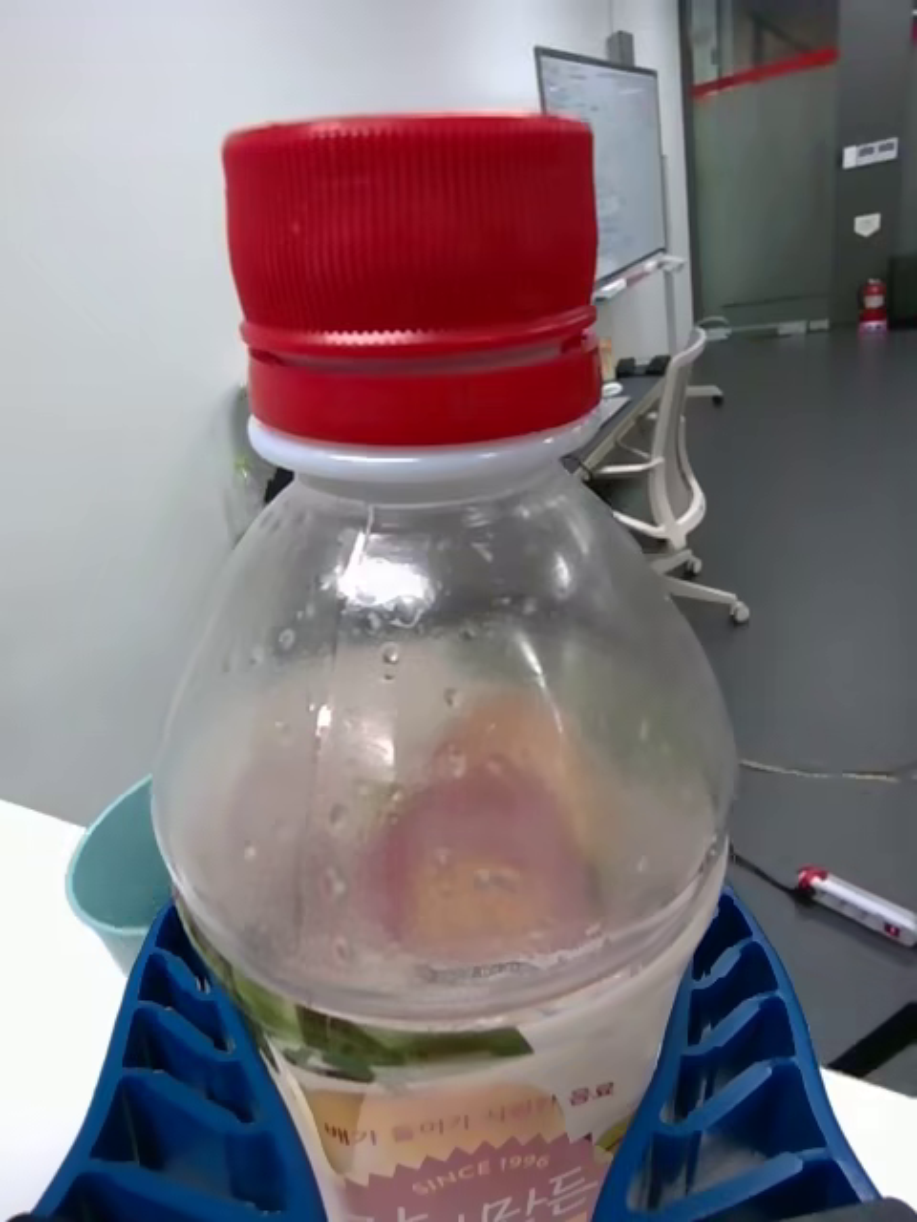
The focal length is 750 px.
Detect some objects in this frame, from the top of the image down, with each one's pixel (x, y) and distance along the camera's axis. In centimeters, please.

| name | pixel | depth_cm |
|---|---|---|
| whiteboard | [619, 105] | 352.3 |
| red fire extinguisher | [874, 312] | 568.9 |
| white office chair | [721, 325] | 627.6 |
| black desk | [639, 398] | 247.5 |
| white office chair | [675, 495] | 230.5 |
| teal cup | [117, 884] | 50.6 |

